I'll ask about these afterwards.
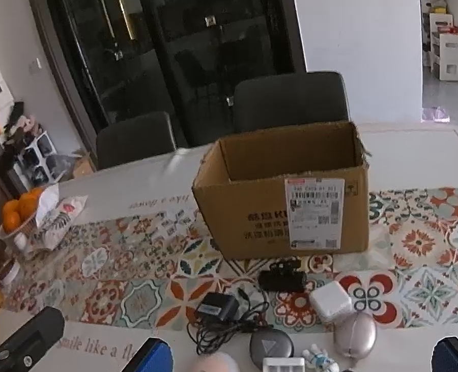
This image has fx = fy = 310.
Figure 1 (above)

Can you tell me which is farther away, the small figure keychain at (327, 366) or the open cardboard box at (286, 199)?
the open cardboard box

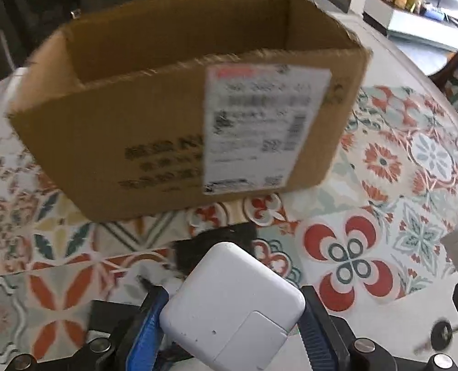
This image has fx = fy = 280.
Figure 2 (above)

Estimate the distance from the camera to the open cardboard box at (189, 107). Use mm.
161 mm

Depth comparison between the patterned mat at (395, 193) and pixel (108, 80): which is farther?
the patterned mat at (395, 193)

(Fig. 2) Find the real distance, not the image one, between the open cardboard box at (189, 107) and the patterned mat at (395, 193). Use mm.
238 mm

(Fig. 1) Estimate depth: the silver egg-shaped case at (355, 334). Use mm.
304 mm

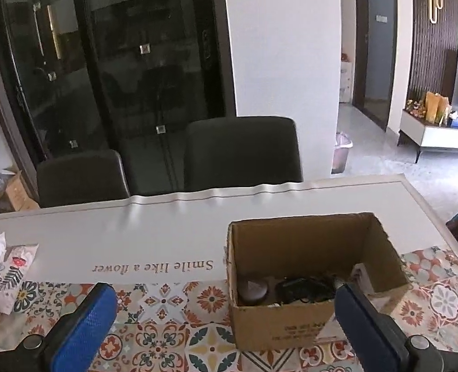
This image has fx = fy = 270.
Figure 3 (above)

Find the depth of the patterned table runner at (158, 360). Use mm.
367 mm

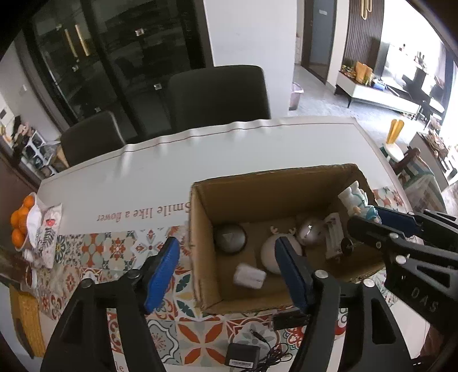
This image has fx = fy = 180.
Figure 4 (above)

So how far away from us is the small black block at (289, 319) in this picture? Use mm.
218 mm

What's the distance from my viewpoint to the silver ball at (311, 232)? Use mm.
270 mm

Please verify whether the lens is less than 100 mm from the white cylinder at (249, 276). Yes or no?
no

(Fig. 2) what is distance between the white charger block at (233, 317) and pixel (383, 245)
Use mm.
210 mm

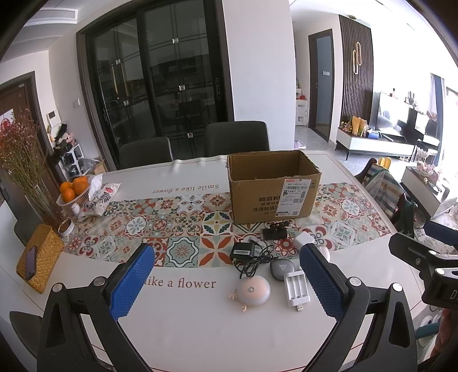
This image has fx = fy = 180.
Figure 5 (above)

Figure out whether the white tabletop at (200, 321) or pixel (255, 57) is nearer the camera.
the white tabletop at (200, 321)

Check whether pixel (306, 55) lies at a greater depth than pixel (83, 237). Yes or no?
yes

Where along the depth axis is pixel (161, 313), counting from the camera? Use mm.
307 mm

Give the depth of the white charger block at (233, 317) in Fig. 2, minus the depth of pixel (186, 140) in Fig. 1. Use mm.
-1973 mm

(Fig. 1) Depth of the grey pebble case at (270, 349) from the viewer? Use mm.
328 mm

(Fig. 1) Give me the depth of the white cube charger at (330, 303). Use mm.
351 mm

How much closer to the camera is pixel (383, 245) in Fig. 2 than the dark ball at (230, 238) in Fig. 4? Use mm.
48 mm

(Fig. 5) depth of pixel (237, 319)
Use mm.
295 mm

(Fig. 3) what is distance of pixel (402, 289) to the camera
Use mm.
274 mm

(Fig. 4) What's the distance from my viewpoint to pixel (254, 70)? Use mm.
518 mm

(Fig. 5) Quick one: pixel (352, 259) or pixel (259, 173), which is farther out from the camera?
pixel (259, 173)

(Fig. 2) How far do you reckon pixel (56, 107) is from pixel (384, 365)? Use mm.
189 mm

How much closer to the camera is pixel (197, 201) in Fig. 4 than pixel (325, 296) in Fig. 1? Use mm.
143 mm

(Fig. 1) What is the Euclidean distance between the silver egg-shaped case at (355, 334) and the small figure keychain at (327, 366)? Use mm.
51 mm

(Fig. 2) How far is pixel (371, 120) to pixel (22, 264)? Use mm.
454 mm

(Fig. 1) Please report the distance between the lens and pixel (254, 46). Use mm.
1615 mm

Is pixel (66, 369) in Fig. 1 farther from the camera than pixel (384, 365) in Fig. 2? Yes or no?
yes

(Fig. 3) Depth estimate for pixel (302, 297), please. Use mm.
401 mm

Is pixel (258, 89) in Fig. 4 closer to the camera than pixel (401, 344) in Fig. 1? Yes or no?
no

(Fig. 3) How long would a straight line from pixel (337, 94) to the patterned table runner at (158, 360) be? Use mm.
1536 mm

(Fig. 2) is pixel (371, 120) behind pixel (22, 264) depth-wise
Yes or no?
yes

